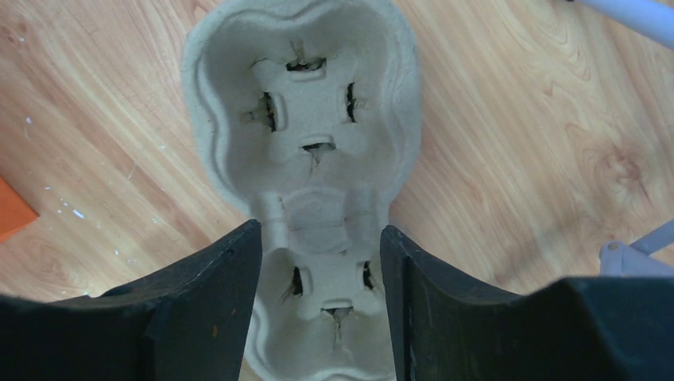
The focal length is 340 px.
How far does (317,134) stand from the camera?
195 millimetres

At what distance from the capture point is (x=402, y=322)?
9.8cm

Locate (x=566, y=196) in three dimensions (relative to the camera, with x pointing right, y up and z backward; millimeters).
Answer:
(178, -6, -259)

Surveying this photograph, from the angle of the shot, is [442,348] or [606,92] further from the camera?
[606,92]

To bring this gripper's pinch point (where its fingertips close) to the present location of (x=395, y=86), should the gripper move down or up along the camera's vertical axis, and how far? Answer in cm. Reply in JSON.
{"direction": "up", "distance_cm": 6.2}

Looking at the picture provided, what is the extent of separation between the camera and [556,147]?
24.8 cm

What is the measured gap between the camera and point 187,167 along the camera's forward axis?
24.2 cm

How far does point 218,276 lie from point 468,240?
0.22 metres

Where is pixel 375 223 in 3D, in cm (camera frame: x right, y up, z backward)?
(2.1, -1.7, -16.7)

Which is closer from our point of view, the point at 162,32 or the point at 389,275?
the point at 389,275

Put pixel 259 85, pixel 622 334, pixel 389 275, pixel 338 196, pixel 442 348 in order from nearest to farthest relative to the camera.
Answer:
pixel 622 334 < pixel 442 348 < pixel 389 275 < pixel 338 196 < pixel 259 85

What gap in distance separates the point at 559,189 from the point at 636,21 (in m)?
0.12

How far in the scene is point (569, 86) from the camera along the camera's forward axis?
23.7 cm

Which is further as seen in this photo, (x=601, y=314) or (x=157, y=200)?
(x=157, y=200)

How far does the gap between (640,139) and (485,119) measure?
0.12 metres

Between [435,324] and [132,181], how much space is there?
242 mm

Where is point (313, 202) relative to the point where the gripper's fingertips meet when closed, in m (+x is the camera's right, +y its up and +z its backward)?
(-0.004, 0.011, -0.015)

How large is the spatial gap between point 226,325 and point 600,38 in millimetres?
287

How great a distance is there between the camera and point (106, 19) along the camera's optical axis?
21.4 cm

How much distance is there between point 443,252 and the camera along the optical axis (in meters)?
0.27

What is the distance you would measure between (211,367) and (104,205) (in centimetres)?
20.7

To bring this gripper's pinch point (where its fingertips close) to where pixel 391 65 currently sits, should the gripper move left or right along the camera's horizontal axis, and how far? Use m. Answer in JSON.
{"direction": "right", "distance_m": 0.031}

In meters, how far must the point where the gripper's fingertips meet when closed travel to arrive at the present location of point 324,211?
0.02

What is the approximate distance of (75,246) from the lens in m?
0.25

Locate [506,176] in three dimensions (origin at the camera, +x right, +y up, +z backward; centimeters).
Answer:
(12.9, 0.9, -25.3)

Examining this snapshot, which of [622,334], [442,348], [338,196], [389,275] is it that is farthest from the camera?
[338,196]

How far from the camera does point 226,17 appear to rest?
0.15 m
